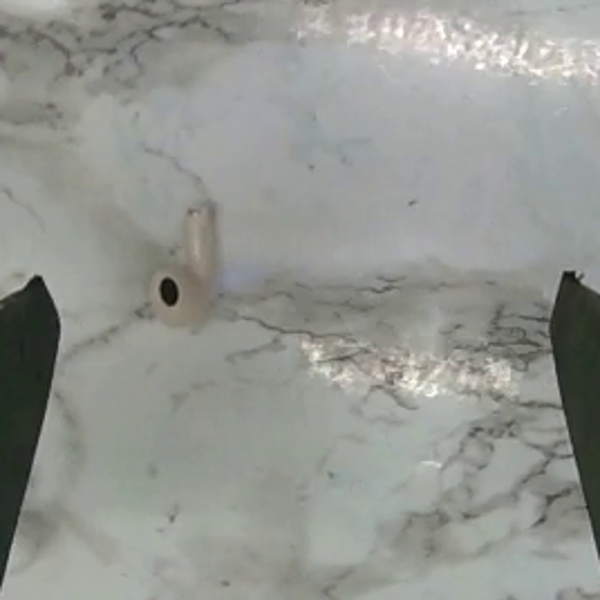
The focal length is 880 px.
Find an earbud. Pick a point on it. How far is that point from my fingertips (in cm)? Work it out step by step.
Where the fingertips would meet: at (301, 313), depth: about 14.9 cm
Earbud: at (184, 287), depth: about 22.1 cm
Forward = object depth - fingertip depth = 22.1 - 14.9 = 7.2 cm
Right of the fingertips: about -3.2 cm
Down from the fingertips: about 0.3 cm
Straight-line distance = sqrt(forward^2 + right^2 + down^2) = sqrt(7.2^2 + (-3.2)^2 + 0.3^2) = 7.9 cm
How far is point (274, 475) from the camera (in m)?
0.244
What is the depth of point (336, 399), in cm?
24.4
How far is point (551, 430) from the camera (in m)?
0.255
